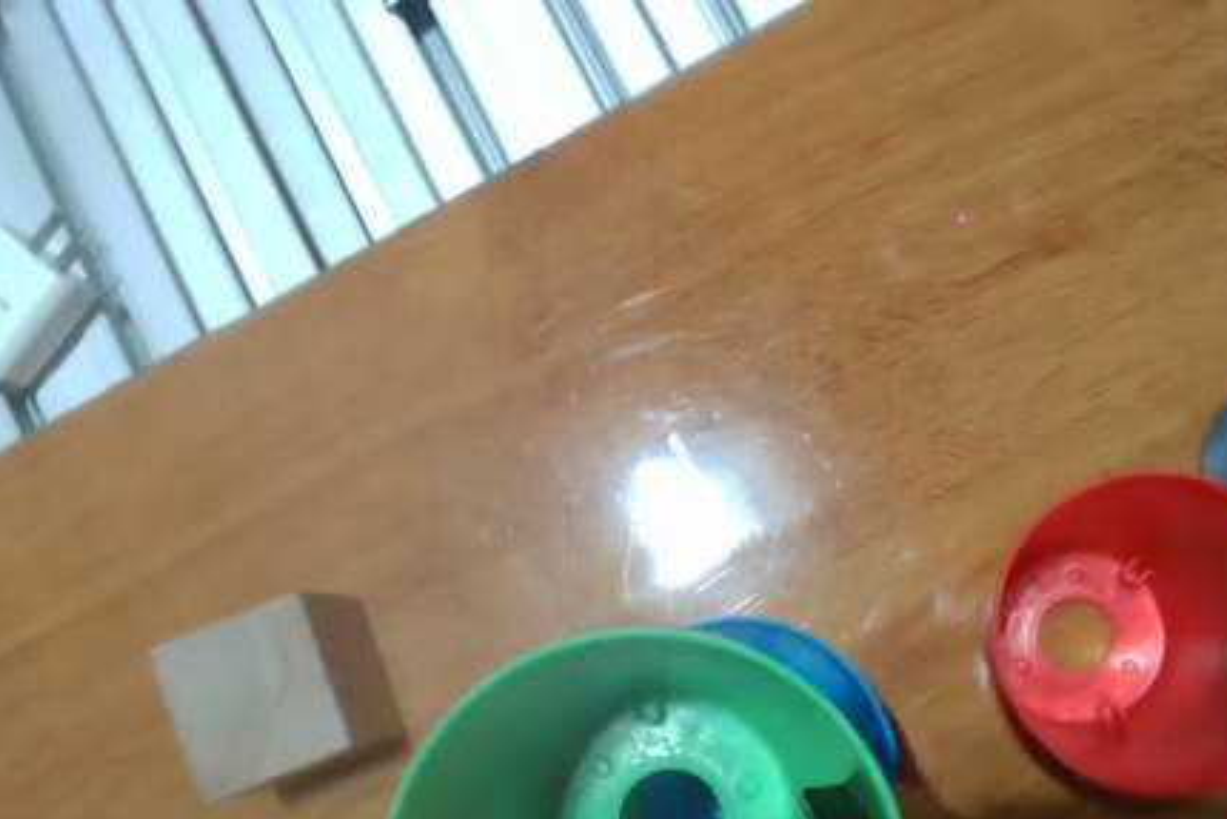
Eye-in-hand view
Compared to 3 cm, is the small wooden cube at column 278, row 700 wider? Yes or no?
yes

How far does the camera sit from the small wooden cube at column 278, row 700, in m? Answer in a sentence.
The distance from the camera to the small wooden cube at column 278, row 700 is 0.371 m.

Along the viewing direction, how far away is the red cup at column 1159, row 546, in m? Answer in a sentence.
The camera is separated from the red cup at column 1159, row 546 by 0.366 m.

